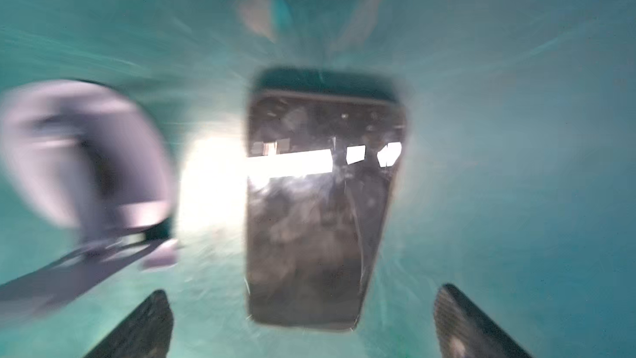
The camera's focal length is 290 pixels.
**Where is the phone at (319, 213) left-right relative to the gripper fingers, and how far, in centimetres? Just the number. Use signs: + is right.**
+1.3

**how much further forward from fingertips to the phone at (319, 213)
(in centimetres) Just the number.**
5.8

